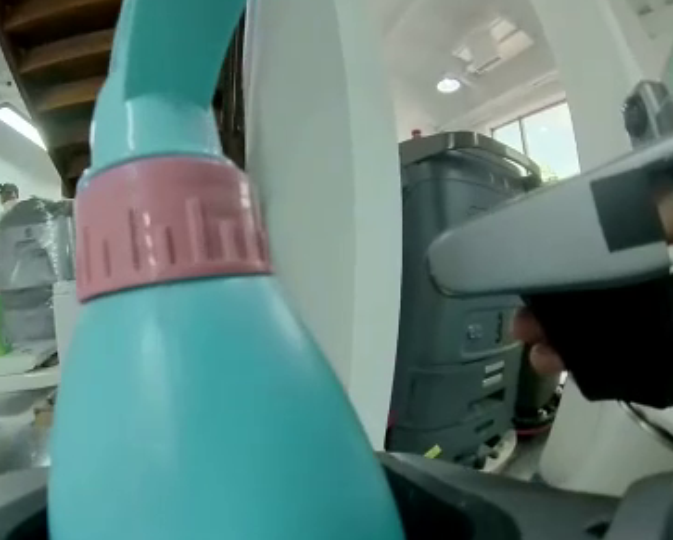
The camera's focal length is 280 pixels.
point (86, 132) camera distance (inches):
51.2
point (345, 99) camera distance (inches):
19.2
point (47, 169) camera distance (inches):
95.3
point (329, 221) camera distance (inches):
23.2
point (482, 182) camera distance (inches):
29.7
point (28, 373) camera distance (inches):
18.4
